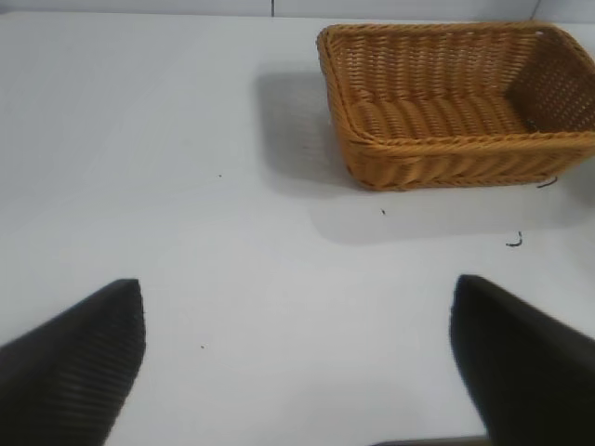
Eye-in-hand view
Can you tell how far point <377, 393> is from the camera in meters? 0.358 m
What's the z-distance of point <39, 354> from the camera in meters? 0.082 m
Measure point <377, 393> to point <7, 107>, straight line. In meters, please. 0.474 m
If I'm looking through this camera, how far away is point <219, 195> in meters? 0.465 m
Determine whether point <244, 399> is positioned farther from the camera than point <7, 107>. no
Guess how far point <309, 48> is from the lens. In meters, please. 0.631 m
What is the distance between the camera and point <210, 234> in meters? 0.435 m
